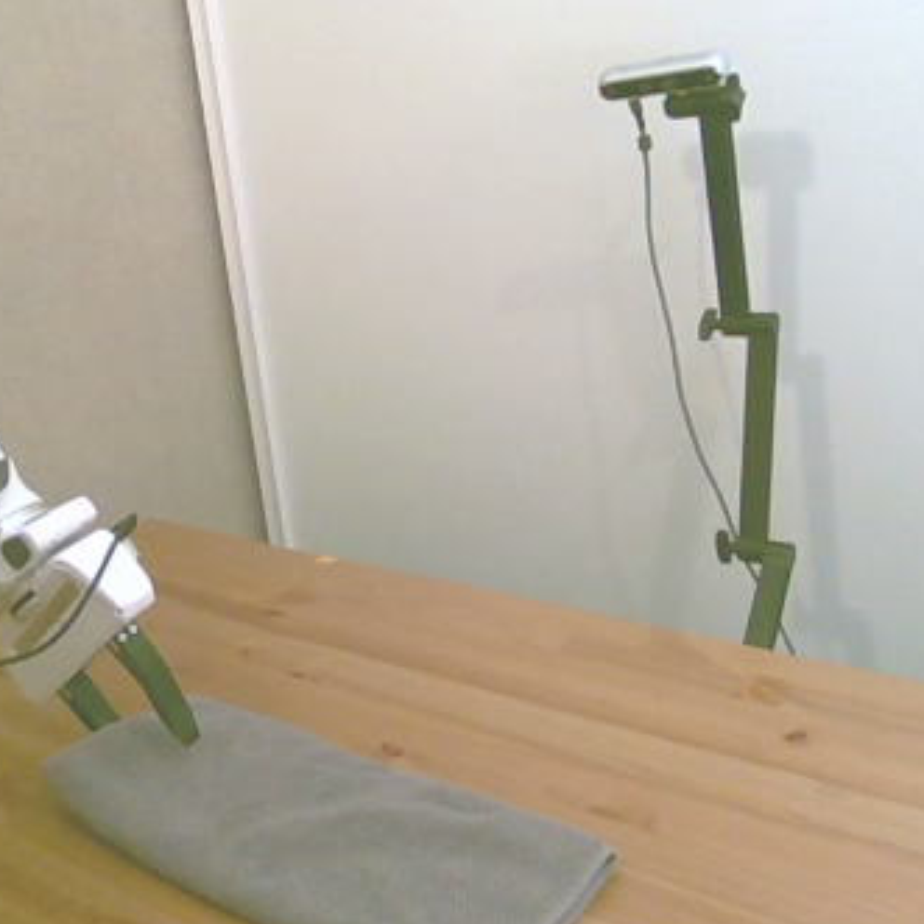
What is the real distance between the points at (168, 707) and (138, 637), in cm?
5.7
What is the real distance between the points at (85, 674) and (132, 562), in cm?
14.4
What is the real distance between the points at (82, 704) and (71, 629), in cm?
8.4
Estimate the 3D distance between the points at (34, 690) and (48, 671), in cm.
3.8
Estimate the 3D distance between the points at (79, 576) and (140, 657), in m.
0.08
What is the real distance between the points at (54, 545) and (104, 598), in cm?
5.6
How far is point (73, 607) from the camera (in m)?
0.84
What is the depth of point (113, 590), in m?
0.81
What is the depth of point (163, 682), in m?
0.84
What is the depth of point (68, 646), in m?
0.87
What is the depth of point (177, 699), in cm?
84.3
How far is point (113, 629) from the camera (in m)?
0.83
